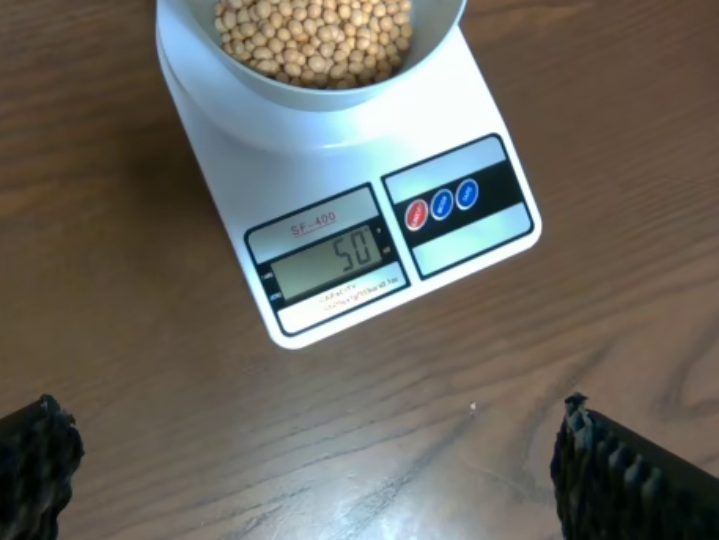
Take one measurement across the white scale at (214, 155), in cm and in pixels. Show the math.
Physical span: about 15.1 cm
Edge pixels: (201, 169), (487, 86)
Span in pixels = sqrt((487 - 201)^2 + (169 - 86)^2) = 298 px
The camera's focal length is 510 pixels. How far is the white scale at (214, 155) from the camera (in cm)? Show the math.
Depth = focal length * physical span / span in pixels = 510 * 15.1 / 298 = 25.8 cm
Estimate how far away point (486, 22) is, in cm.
29.5
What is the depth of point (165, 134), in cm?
26.8
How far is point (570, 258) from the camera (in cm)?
28.0
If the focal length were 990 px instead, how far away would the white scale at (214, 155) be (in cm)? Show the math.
Depth = focal length * physical span / span in pixels = 990 * 15.1 / 298 = 50.2 cm
